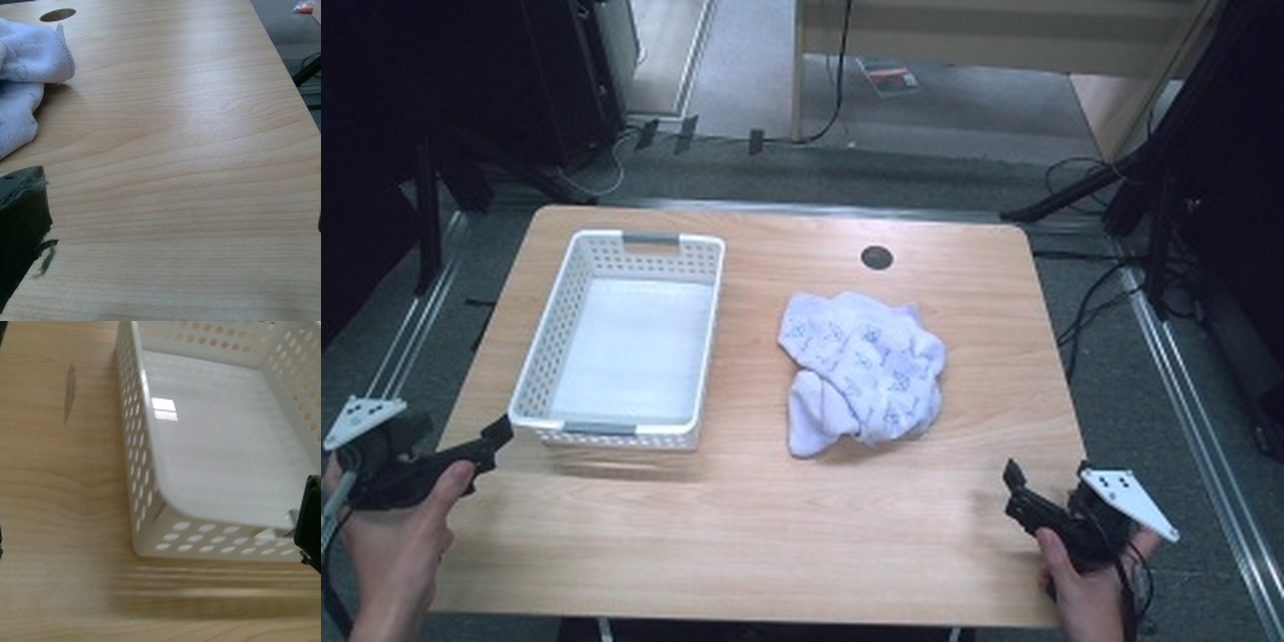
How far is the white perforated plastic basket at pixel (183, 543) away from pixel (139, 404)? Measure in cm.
The segment joining the white perforated plastic basket at pixel (183, 543) and pixel (139, 404) has a length of 8.9 cm.
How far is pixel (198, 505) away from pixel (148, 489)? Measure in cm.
The segment joining pixel (198, 505) and pixel (148, 489) has a length of 3.4 cm.
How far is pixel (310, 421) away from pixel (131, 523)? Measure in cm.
The segment joining pixel (310, 421) and pixel (131, 523) has a length of 23.3 cm.
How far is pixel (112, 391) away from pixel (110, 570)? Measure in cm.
The segment joining pixel (112, 391) and pixel (110, 570) has a length of 18.7 cm.
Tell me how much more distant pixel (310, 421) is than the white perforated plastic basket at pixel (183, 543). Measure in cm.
Behind the white perforated plastic basket at pixel (183, 543), at a greater camera distance, sits pixel (310, 421), by 15.1 cm.
